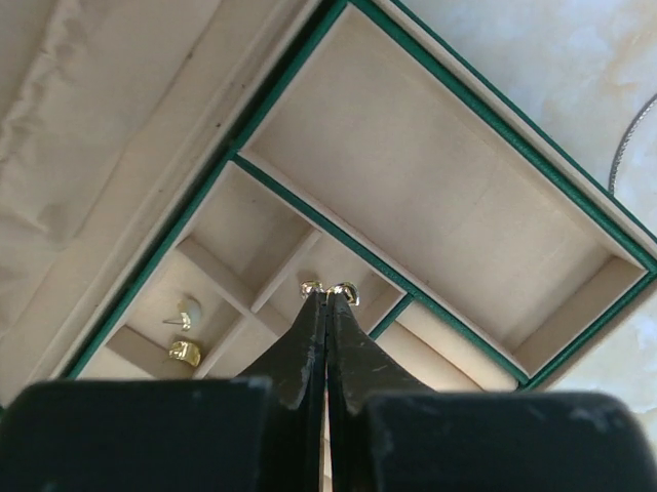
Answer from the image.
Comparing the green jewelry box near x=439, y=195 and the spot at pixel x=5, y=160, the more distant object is the green jewelry box near x=439, y=195.
